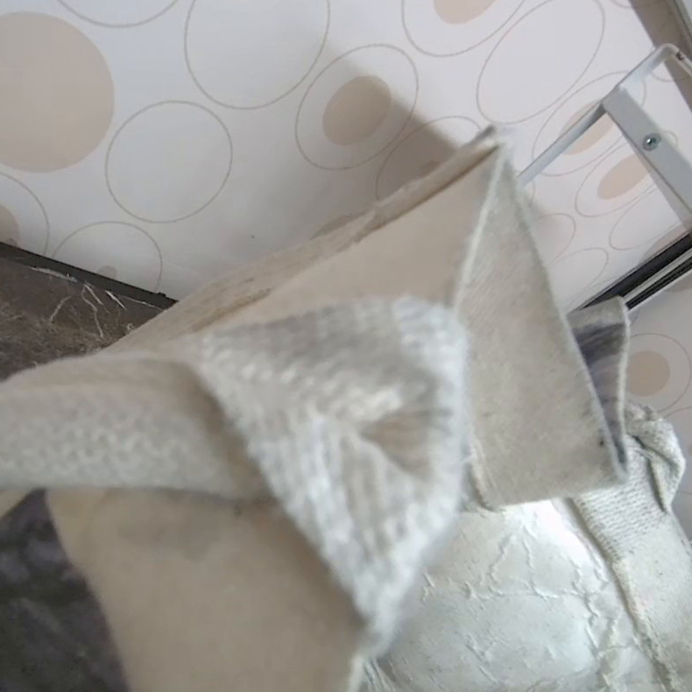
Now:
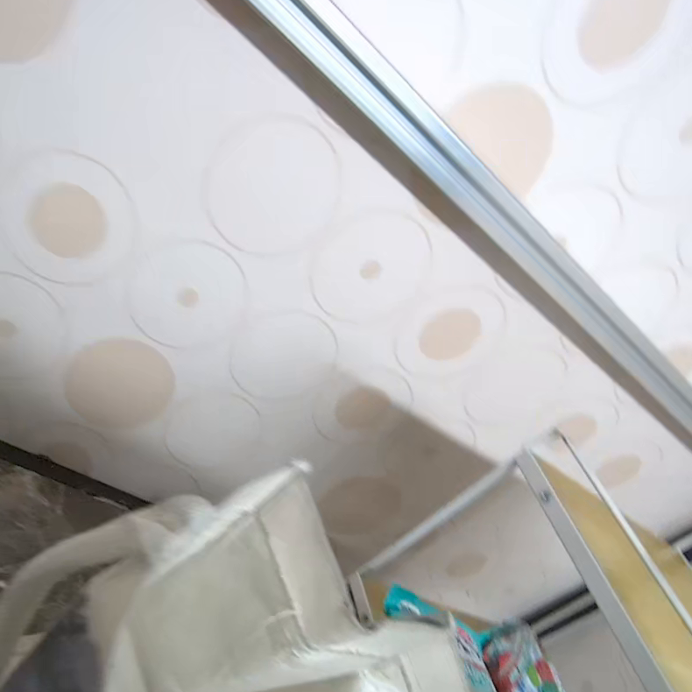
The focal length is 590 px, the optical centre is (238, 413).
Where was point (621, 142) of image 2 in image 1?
out of view
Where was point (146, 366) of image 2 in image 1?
[70, 62]
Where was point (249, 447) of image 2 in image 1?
[217, 183]
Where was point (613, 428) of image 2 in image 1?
hidden
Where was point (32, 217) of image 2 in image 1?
out of view
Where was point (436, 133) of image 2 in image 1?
out of view
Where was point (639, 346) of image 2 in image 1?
out of view
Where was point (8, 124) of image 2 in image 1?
out of view
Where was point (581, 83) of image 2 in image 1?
out of view
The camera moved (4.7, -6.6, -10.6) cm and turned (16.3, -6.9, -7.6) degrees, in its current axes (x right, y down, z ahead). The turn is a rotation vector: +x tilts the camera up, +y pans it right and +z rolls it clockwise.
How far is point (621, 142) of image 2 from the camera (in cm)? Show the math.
Match in image 1: out of view, so can't triangulate
Depth ≈ 44.2 cm
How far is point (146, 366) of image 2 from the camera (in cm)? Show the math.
Match in image 1: (70, 62)
Lens distortion: small, but non-square pixels can throw off triangulation
Depth ≈ 54.8 cm
